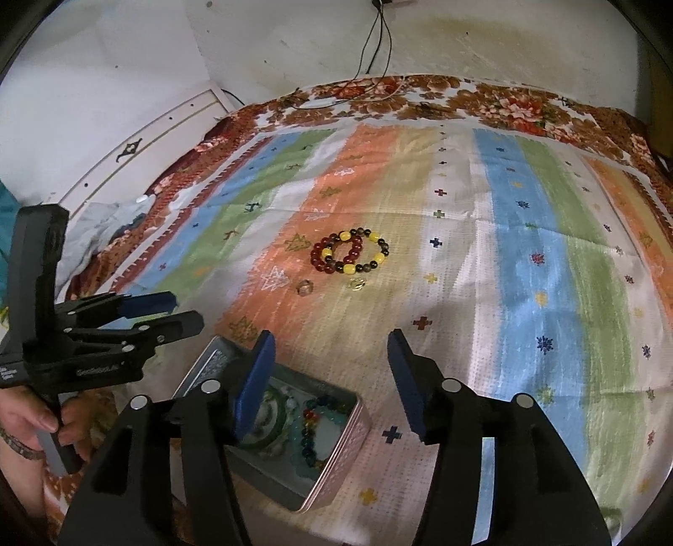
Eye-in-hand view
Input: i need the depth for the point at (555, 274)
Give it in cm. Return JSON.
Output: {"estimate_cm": 23.7}
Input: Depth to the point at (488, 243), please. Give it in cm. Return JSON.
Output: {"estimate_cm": 29.1}
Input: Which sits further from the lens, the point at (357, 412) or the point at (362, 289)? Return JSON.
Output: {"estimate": "point at (362, 289)"}
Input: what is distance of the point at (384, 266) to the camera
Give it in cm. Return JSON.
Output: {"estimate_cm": 31.0}
